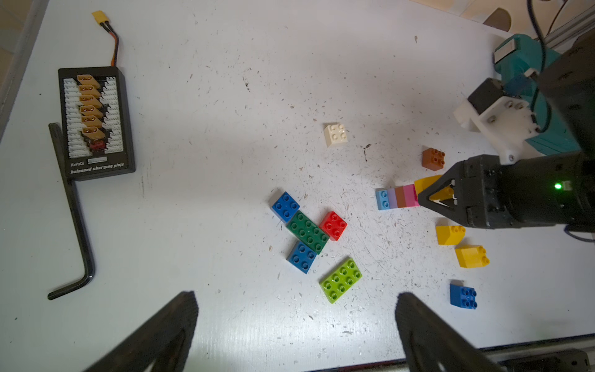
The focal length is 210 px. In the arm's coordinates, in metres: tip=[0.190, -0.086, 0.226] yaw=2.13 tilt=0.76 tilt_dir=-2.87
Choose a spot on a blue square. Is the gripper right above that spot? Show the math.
Blue square: pixel (286, 207)
Where the gripper would land: (257, 263)
Offset right in the picture ≈ 0.037 m
Offset up in the picture ≈ 0.075 m
Picture right, in the arm's axes = (cos(yaw), sin(yaw)) = (cos(2.13), sin(2.13)) = (-0.531, 0.848)
Picture up, in the arm's axes = (-sin(yaw), cos(yaw)) = (-0.848, -0.531)
Move = offset right × picture right + offset up × picture up = 0.037 × (-0.531, 0.848) + 0.075 × (-0.848, -0.531) = (-0.083, -0.008) m
New position = tip + move = (0.190, -0.086) + (-0.083, -0.008) = (0.107, -0.094) m
Distance to move = √((-0.083)² + (-0.008)²) = 0.083 m
Lined up (within 0.02 m)? 0.083 ≥ 0.02, so no
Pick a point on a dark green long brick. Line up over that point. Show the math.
Dark green long brick: pixel (304, 229)
Where the gripper would land: (257, 263)
Offset right in the picture ≈ 0.067 m
Offset up in the picture ≈ 0.045 m
Picture right, in the arm's axes = (cos(yaw), sin(yaw)) = (cos(2.13), sin(2.13)) = (-0.531, 0.848)
Picture up, in the arm's axes = (-sin(yaw), cos(yaw)) = (-0.848, -0.531)
Move = offset right × picture right + offset up × picture up = 0.067 × (-0.531, 0.848) + 0.045 × (-0.848, -0.531) = (-0.074, 0.033) m
New position = tip + move = (0.190, -0.086) + (-0.074, 0.033) = (0.116, -0.053) m
Distance to move = √((-0.074)² + 0.033²) = 0.081 m
Lined up before the move (within 0.02 m)? 0.081 ≥ 0.02, so no
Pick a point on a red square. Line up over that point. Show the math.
Red square: pixel (333, 225)
Where the gripper would land: (257, 263)
Offset right in the picture ≈ 0.112 m
Offset up in the picture ≈ 0.050 m
Picture right, in the arm's axes = (cos(yaw), sin(yaw)) = (cos(2.13), sin(2.13)) = (-0.531, 0.848)
Picture up, in the arm's axes = (-sin(yaw), cos(yaw)) = (-0.848, -0.531)
Move = offset right × picture right + offset up × picture up = 0.112 × (-0.531, 0.848) + 0.050 × (-0.848, -0.531) = (-0.102, 0.068) m
New position = tip + move = (0.190, -0.086) + (-0.102, 0.068) = (0.088, -0.018) m
Distance to move = √((-0.102)² + 0.068²) = 0.123 m
Lined up before the move (within 0.02 m)? 0.123 ≥ 0.02, so no
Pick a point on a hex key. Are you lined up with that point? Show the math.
Hex key: pixel (75, 285)
Where the gripper would land: (257, 263)
Offset right in the picture ≈ -0.211 m
Offset up in the picture ≈ -0.018 m
Picture right, in the arm's axes = (cos(yaw), sin(yaw)) = (cos(2.13), sin(2.13)) = (-0.531, 0.848)
Picture up, in the arm's axes = (-sin(yaw), cos(yaw)) = (-0.848, -0.531)
Move = offset right × picture right + offset up × picture up = -0.211 × (-0.531, 0.848) + (-0.018) × (-0.848, -0.531) = (0.127, -0.169) m
New position = tip + move = (0.190, -0.086) + (0.127, -0.169) = (0.317, -0.255) m
Distance to move = √(0.127² + (-0.169)²) = 0.211 m
Lined up (within 0.02 m)? 0.211 ≥ 0.02, so no
